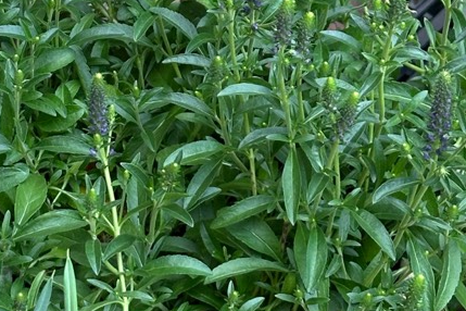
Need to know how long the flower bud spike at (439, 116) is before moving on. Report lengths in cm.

Roughly 5 centimetres.

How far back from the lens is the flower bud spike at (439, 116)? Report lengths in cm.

Roughly 121 centimetres.

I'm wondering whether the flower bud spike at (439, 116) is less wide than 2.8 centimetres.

yes

